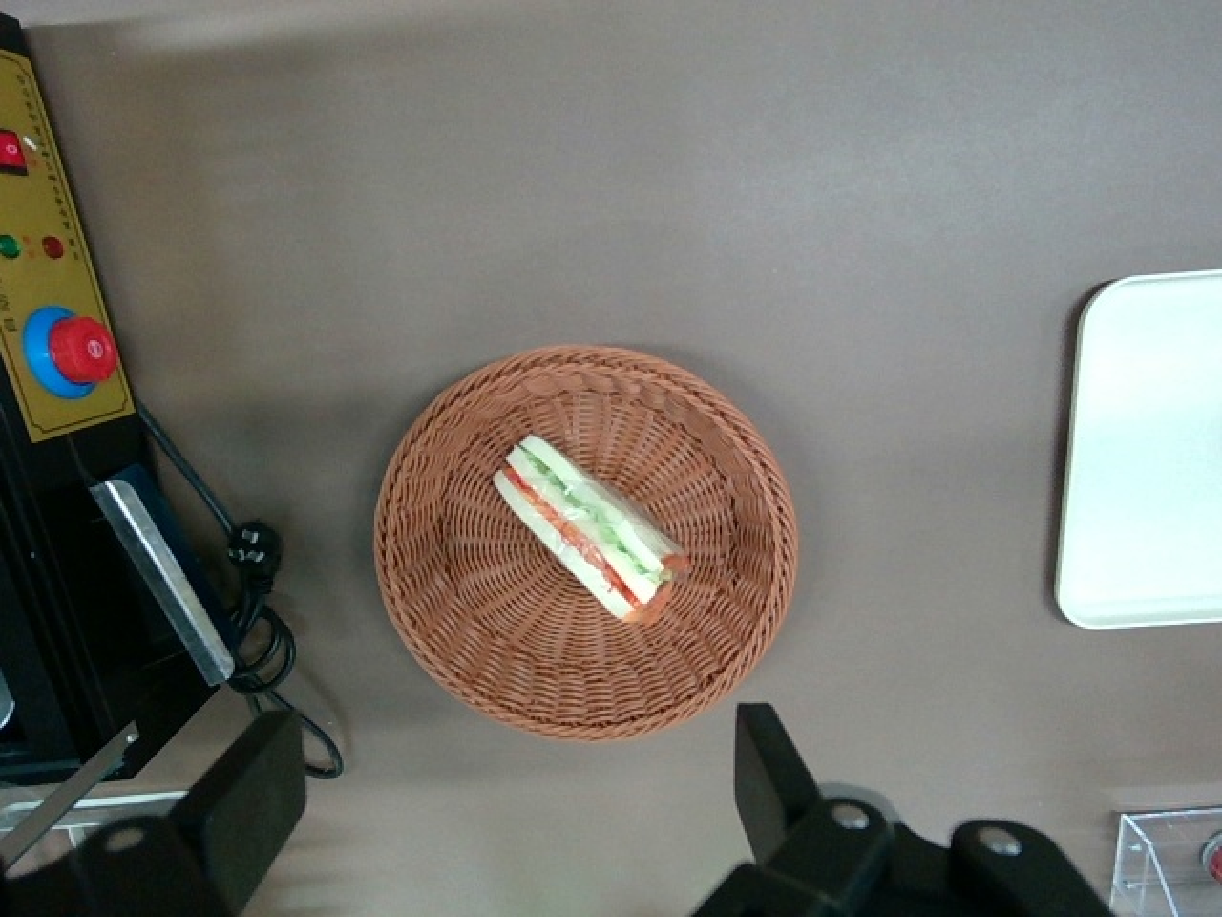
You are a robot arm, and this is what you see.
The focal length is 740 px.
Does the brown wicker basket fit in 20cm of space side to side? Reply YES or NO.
NO
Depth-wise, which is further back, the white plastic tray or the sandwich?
the white plastic tray
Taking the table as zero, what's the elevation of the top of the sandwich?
12.9cm
